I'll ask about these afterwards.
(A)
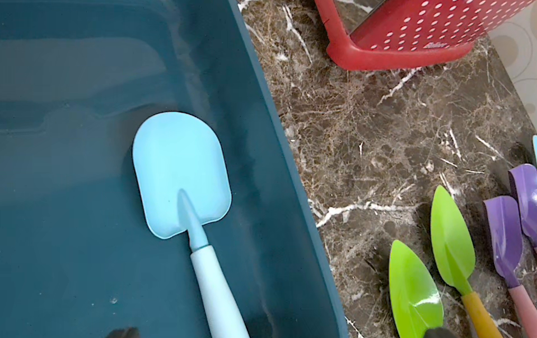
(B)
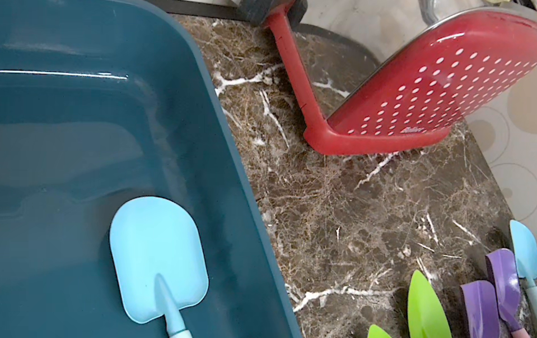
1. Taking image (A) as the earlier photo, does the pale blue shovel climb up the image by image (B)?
no
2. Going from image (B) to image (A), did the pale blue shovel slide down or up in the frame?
up
